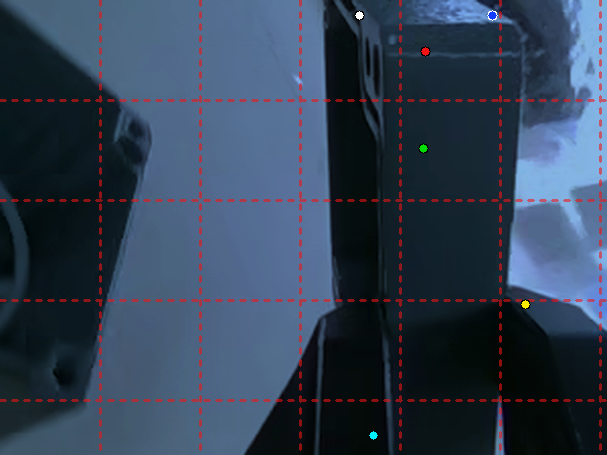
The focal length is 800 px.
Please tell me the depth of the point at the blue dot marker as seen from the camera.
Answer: About 92 millimetres
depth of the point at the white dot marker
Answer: About 108 millimetres
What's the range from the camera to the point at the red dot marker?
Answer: About 82 millimetres
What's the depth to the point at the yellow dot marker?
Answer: About 90 millimetres
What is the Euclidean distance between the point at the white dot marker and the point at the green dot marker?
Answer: About 31 millimetres
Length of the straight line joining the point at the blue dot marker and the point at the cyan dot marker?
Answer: About 51 millimetres
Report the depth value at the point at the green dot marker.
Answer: About 85 millimetres
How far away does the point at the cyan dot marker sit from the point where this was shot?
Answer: About 69 millimetres
